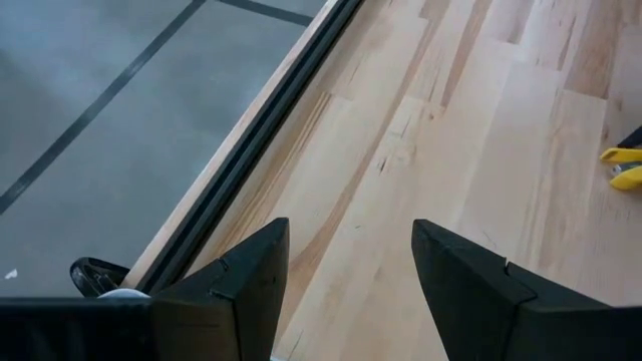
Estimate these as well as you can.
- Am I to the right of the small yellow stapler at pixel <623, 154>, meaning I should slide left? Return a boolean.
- False
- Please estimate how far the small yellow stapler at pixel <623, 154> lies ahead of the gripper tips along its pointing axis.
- Approx. 6.5 inches.
